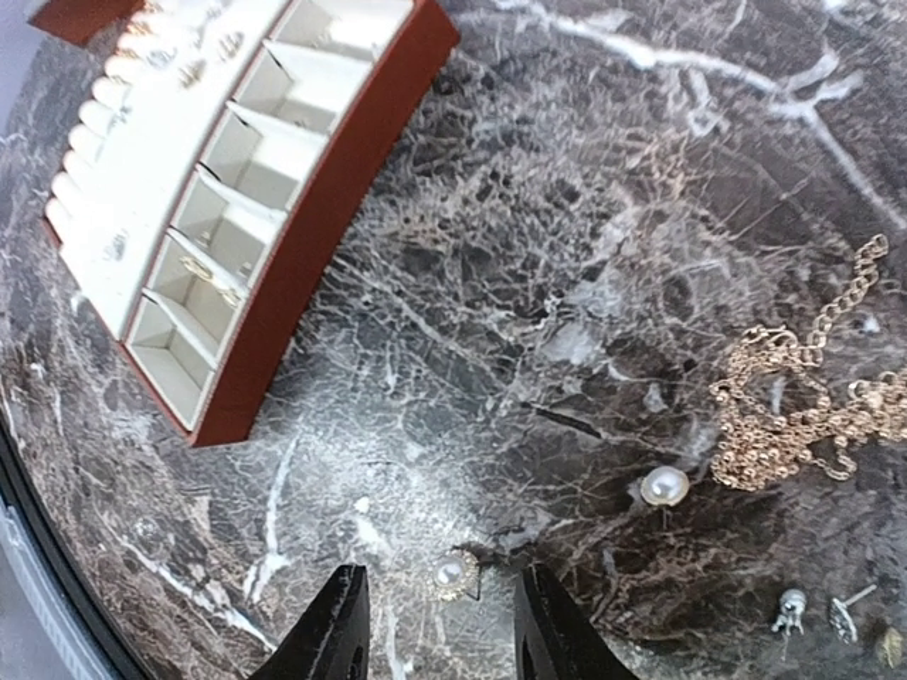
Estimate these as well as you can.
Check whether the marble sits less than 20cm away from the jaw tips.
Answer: yes
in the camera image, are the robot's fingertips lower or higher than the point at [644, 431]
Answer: lower
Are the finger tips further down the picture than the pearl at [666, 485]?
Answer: yes
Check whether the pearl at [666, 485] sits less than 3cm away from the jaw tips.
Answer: no
